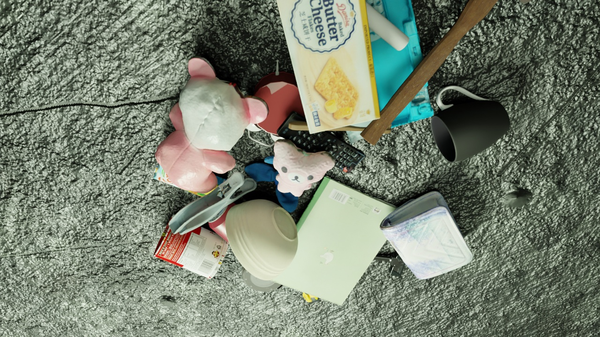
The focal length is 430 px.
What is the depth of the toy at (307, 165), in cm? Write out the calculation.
Edges: (271, 163), (334, 163)
Actual size ≈ 9.9 cm
Size in pixels = 334 - 271 = 63 px
Distance = focal length × actual size / size in pixels = 430 × 9.9 / 63 = 67.6 cm
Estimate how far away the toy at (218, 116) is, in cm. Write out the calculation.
Edges: (235, 84), (171, 183)
Actual size ≈ 18.5 cm
Size in pixels = √((235 - 171)² + (183 - 84)²) = 118 px
Distance = focal length × actual size / size in pixels = 430 × 18.5 / 118 = 67.4 cm
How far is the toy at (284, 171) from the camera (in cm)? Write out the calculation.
Edges: (328, 153), (280, 204)
Actual size ≈ 12.3 cm
Size in pixels = √((328 - 280)² + (204 - 153)²) = 70 px
Distance = focal length × actual size / size in pixels = 430 × 12.3 / 70 = 75.6 cm
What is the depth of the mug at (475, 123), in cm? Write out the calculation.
Edges: (431, 124), (510, 124)
Actual size ≈ 12.7 cm
Size in pixels = 510 - 431 = 79 px
Distance = focal length × actual size / size in pixels = 430 × 12.7 / 79 = 69.1 cm
